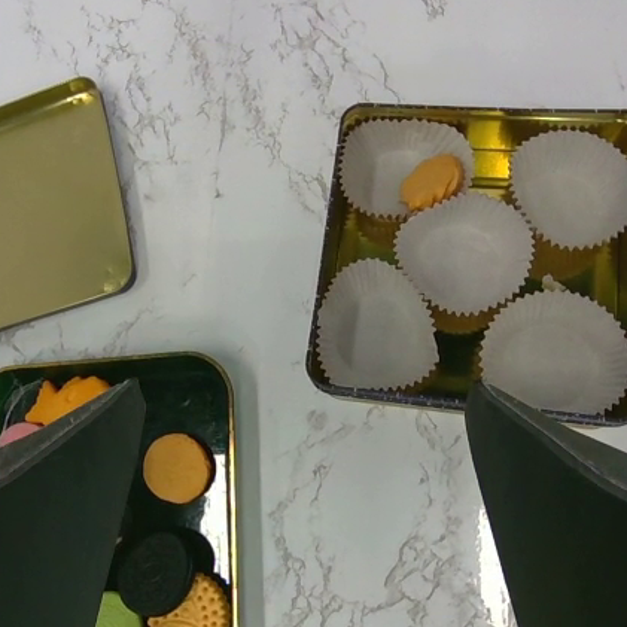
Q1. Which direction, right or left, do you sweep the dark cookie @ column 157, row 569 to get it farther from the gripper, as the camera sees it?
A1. Left

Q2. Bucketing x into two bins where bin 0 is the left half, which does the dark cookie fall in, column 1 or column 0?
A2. Column 0

